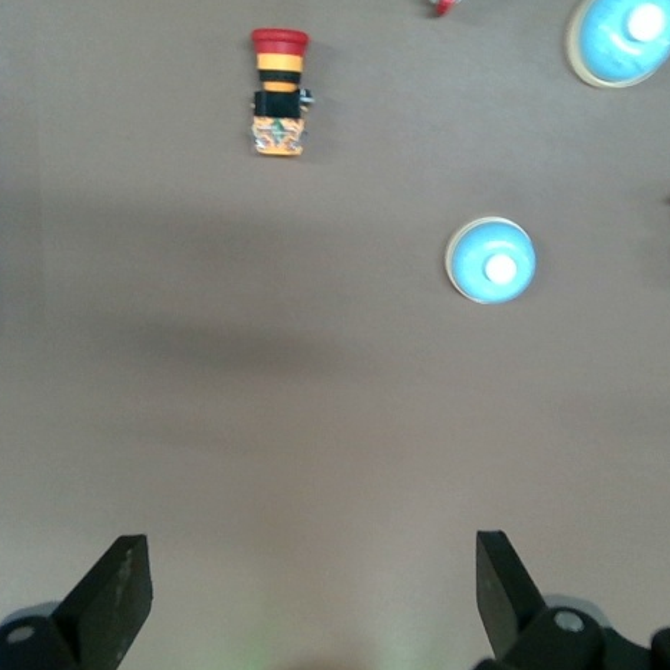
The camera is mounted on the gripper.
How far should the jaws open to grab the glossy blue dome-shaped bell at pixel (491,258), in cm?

6.0 centimetres

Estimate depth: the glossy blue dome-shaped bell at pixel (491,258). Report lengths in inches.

15.1 inches

